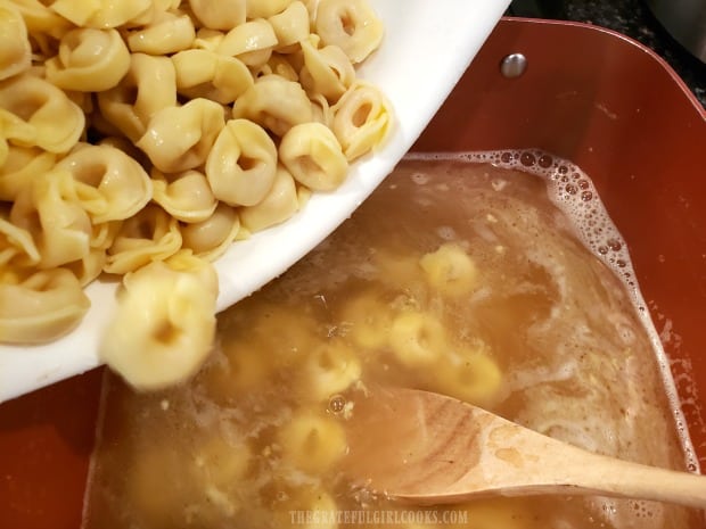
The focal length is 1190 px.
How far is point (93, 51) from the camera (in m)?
0.259
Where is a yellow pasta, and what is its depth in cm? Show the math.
Position in the image: (162, 324)
Endpoints: (130, 382), (202, 262)
Span in the image = √((202 - 130)² + (382 - 262)²) = 140 px
True span ≈ 3.0 cm
Depth = focal length · true span / span in the image = 1190 · 3.0 / 140 = 25.5 cm
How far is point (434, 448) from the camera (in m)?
0.298
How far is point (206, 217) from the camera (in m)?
0.270
